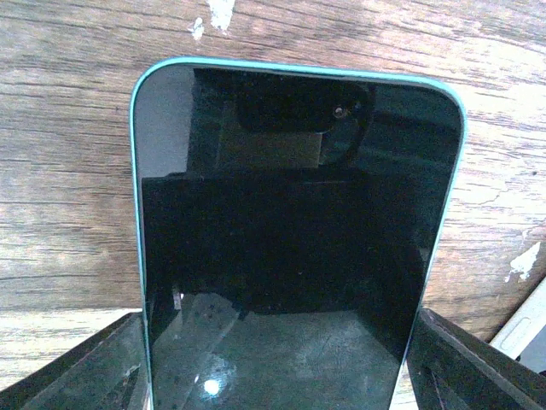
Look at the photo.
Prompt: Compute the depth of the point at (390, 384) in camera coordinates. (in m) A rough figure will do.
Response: About 0.10 m

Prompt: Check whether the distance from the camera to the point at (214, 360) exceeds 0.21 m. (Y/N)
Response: N

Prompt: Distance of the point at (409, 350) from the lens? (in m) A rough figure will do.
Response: About 0.09 m

